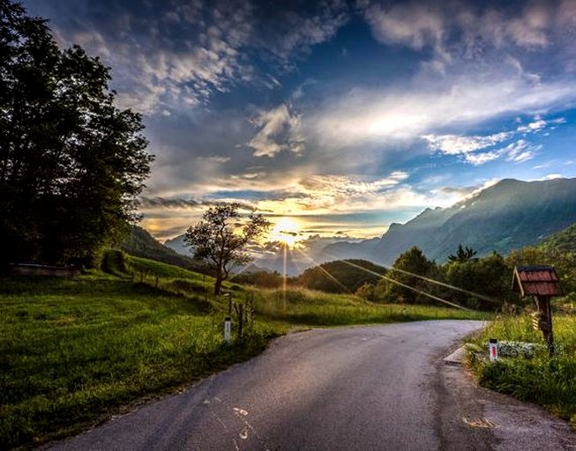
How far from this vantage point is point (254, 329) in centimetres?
1830

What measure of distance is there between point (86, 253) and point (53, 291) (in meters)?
4.58

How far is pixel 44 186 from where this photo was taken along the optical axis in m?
27.2

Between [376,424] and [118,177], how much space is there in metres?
31.7

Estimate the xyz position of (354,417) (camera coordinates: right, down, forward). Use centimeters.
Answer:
(131, 380, 757)

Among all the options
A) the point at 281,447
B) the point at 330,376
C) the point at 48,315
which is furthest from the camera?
the point at 48,315

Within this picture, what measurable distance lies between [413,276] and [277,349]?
2391 inches

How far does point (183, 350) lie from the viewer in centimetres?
1267

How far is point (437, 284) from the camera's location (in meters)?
65.6

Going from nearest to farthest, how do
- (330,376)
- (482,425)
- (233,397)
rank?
(482,425), (233,397), (330,376)

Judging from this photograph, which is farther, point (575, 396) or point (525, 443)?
point (575, 396)

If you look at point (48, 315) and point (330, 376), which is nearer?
point (330, 376)

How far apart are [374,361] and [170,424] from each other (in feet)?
26.8

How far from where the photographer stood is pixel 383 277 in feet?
254

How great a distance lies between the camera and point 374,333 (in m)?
21.4

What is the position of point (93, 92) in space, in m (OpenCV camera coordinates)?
(-15.95, -10.91, 31.38)

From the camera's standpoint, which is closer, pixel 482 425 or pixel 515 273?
pixel 482 425

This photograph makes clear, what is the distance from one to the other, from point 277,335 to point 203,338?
483 centimetres

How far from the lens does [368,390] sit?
9500 millimetres

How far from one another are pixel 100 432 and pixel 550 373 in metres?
10.2

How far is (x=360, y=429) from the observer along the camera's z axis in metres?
6.95

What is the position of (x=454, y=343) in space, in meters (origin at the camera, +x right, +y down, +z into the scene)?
(8.06, 5.74, 18.47)

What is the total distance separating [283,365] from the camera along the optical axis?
12.0 meters
